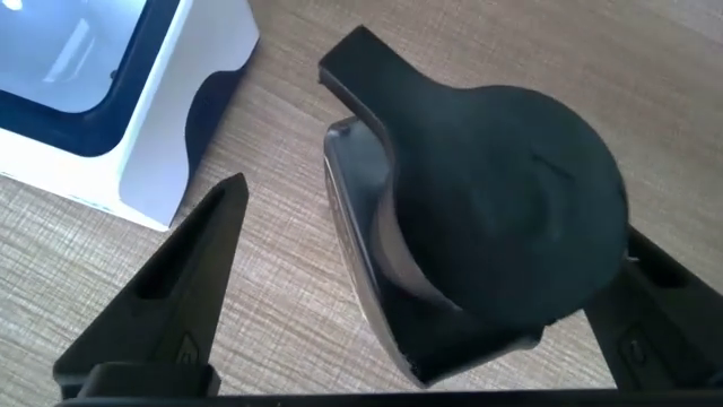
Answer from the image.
[request] Checking: how far is the surface at [131, 300] from my camera right now? Use inches.
[reply] Roughly 2.9 inches
[request] In this picture, how far from the camera is the surface at [20, 292]? Use inches.
[reply] Roughly 5.9 inches
[request] Distance of the surface at [550, 27] from the lens? Use inches.
[reply] Roughly 8.1 inches
[request] the depth at the surface at [240, 113]? Use inches.
[reply] Roughly 7.1 inches
[request] does the surface at [705, 59] exceed 3.3 inches in distance from the camera
[reply] Yep
